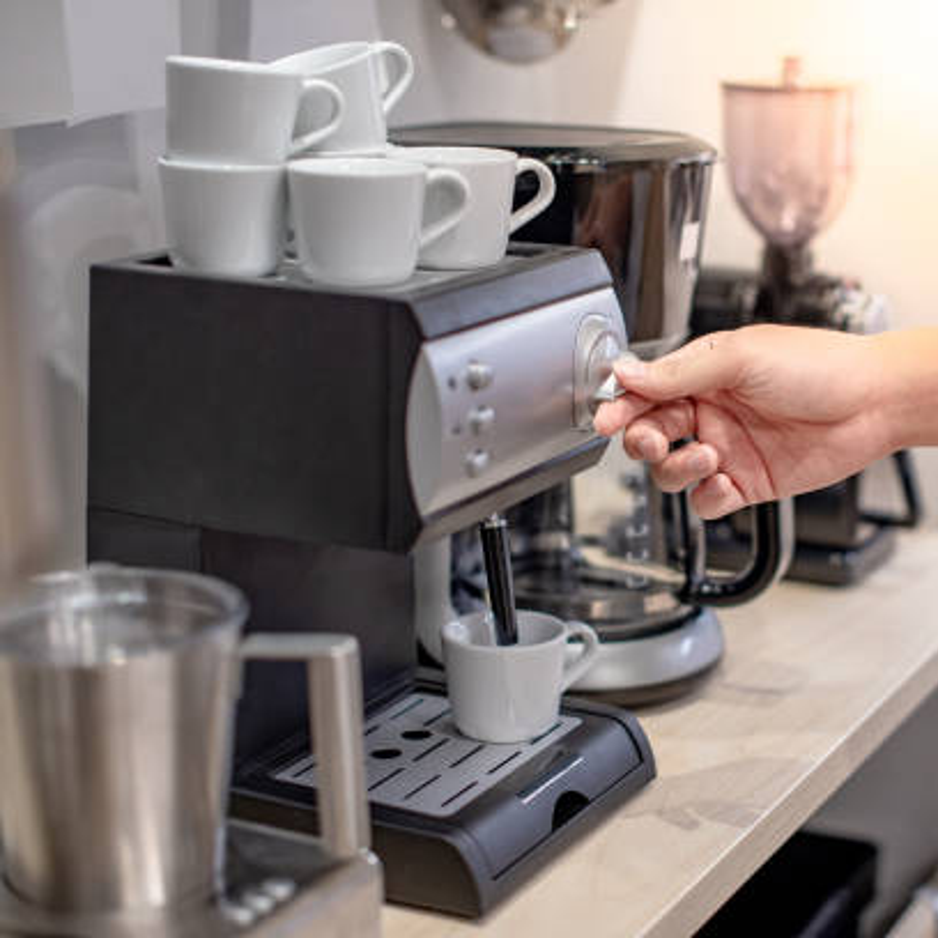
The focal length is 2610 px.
depth of the black lid at (x=564, y=143)
Measure in cm. The black lid at (x=564, y=143) sits about 138 cm away.
Camera distance of the drip tray at (x=463, y=796)? Measure in cm. It's 122 cm away.
